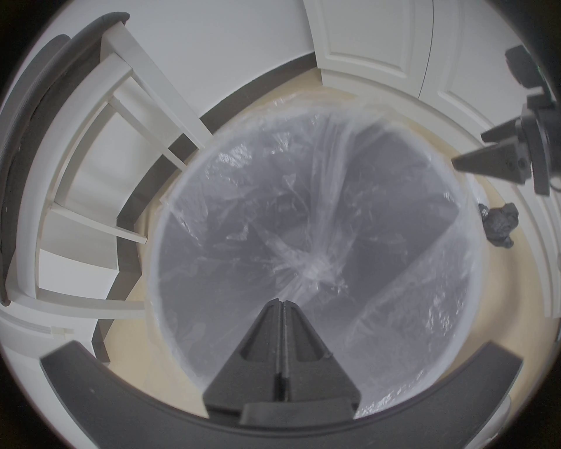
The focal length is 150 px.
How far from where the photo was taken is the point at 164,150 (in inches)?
16.29

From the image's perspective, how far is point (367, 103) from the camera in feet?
1.33

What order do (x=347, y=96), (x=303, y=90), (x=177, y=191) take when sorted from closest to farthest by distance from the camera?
(x=177, y=191) < (x=347, y=96) < (x=303, y=90)

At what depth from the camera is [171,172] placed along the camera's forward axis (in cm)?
54.9

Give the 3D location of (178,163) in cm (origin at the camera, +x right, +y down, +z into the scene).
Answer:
(-38.4, -23.0, 48.5)

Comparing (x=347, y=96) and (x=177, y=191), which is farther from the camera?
(x=347, y=96)

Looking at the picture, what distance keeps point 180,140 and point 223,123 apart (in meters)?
0.20

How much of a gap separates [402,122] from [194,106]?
2.443 feet

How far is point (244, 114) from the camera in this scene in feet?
1.83

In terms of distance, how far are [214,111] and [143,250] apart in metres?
0.64

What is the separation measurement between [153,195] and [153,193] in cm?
1.0

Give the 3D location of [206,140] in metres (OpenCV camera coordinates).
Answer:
(-0.116, -0.132, 0.204)

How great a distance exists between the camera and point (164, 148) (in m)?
0.41

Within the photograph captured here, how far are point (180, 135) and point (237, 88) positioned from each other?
308 millimetres

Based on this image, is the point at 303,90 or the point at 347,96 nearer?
the point at 347,96

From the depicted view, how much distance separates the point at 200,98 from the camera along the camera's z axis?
0.43m

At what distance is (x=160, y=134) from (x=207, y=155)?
567 millimetres

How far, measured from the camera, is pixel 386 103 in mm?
368

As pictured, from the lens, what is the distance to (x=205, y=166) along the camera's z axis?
0.396 ft

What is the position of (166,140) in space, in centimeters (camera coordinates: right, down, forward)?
(-44.4, -32.7, 45.8)

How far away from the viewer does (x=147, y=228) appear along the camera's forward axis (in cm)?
49.9

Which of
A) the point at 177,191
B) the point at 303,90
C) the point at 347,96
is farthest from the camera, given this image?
the point at 303,90
